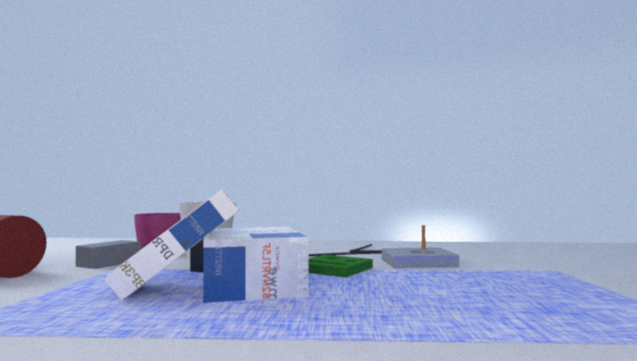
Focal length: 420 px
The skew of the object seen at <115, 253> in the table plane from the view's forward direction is 28 degrees.
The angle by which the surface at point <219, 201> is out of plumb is 0 degrees.
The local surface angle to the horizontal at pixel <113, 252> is 90 degrees.
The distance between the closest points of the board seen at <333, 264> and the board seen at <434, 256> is 2.4 centimeters.
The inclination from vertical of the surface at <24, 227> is 0 degrees.
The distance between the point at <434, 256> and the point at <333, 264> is 12.7 centimeters.
